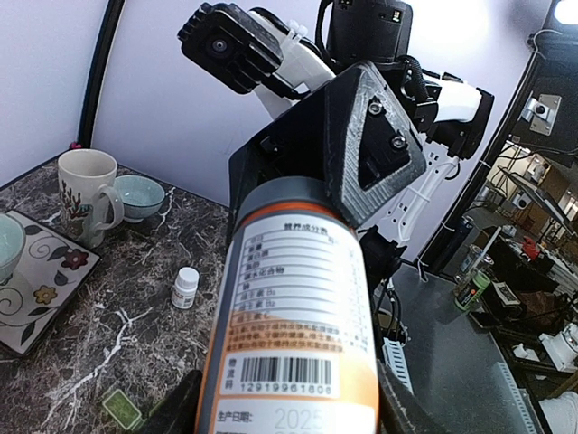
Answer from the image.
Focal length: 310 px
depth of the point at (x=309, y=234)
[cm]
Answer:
9.6 centimeters.
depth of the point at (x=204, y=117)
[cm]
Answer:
69.6 centimeters.
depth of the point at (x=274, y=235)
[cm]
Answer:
9.7 centimeters.
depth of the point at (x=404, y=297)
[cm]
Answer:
68.0 centimeters.
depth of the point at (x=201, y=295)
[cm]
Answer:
46.4 centimeters.
